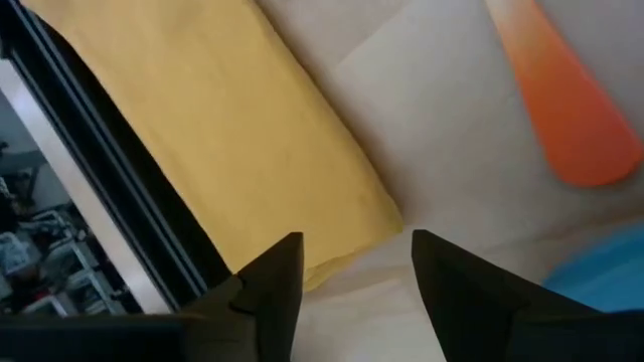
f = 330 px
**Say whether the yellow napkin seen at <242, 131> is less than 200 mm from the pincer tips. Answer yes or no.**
yes

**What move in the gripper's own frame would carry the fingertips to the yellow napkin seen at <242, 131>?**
left 51 mm, up 25 mm, forward 62 mm

